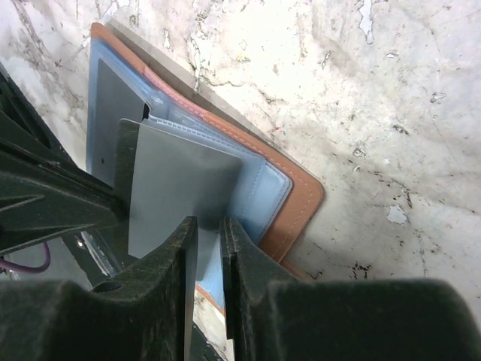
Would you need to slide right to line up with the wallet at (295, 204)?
Yes
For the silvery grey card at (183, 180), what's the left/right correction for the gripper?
About 1.2 centimeters to the left.
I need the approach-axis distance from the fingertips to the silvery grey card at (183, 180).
Around 1.3 centimeters forward.
